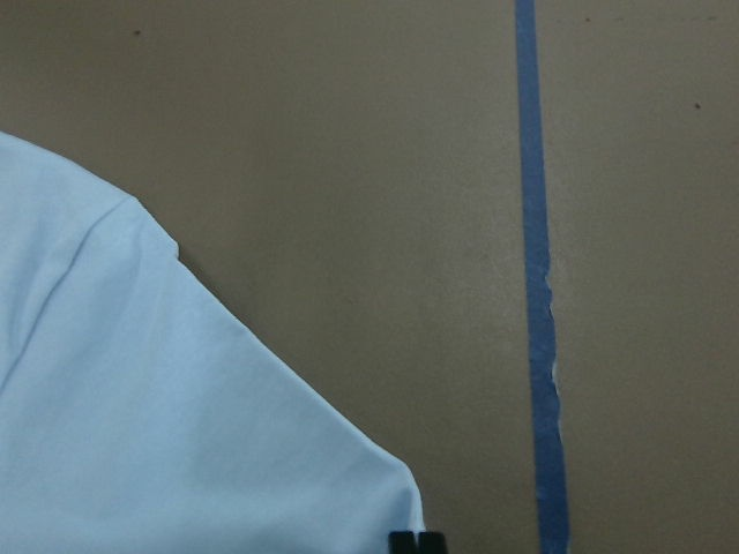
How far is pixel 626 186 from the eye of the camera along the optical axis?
0.763 feet

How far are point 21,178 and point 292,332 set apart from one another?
0.545ft

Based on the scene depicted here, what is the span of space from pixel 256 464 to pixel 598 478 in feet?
0.393

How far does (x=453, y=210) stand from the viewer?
235 mm

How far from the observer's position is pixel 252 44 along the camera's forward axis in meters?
0.294

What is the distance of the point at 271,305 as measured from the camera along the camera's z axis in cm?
22.3

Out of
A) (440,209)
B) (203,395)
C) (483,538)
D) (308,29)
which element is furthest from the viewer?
(308,29)

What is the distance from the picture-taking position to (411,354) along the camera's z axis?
8.18 inches

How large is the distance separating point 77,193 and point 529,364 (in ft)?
0.720

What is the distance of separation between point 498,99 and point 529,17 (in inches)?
2.37

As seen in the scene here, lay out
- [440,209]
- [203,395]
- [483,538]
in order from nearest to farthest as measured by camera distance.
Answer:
[483,538]
[203,395]
[440,209]

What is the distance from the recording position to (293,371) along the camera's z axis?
209 millimetres

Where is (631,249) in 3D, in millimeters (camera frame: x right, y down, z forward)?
(107, -10, 219)

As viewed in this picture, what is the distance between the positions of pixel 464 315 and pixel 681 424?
85 mm

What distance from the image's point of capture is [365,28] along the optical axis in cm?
29.1

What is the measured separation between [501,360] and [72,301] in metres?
0.182

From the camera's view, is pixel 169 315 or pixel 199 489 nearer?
pixel 199 489

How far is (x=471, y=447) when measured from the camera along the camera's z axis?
19.1cm

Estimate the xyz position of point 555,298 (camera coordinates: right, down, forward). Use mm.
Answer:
(74, 9, 213)

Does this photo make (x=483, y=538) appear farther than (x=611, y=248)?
No

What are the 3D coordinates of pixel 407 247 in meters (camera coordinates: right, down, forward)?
(0.015, -0.012, 0.229)

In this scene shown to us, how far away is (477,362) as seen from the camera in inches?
8.03

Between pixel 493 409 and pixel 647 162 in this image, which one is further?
pixel 647 162
